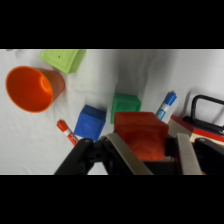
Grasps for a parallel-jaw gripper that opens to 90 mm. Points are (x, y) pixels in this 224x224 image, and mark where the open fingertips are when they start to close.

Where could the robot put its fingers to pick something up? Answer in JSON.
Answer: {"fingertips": [[27, 63], [49, 109]]}

